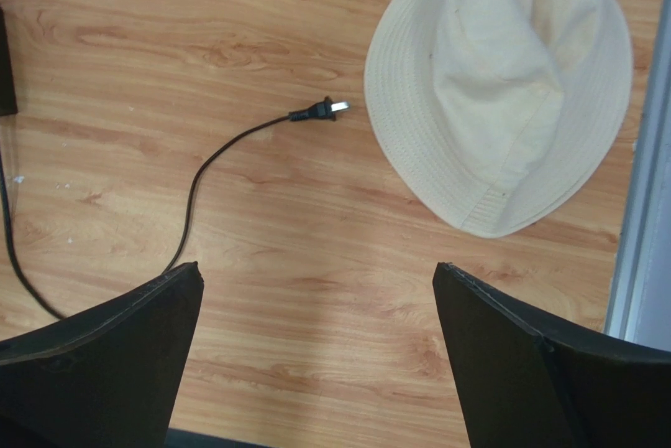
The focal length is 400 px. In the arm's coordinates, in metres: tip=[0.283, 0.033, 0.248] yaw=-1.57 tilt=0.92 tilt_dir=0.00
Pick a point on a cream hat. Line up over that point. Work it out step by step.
Cream hat: at (495, 102)
Where the gripper would land: (318, 250)
Error right in the image ≈ 0.138 m
Error up in the image ≈ 0.116 m
Image right, in the arm's axes = (cos(yaw), sin(yaw)) = (cos(-1.57), sin(-1.57)) = (0.001, -1.000)
Image up, in the arm's axes = (-sin(yaw), cos(yaw)) = (1.000, 0.001)
Move = error right * image right + error up * image up = 0.138 * (0.001, -1.000) + 0.116 * (1.000, 0.001) = (0.116, -0.138) m
New position = tip + move = (0.283, 0.033) + (0.116, -0.138) = (0.399, -0.105) m
Length of the move = sqrt(0.116^2 + (-0.138)^2) = 0.180 m
Lined up before moving (within 0.02 m)? 0.180 >= 0.02, so no
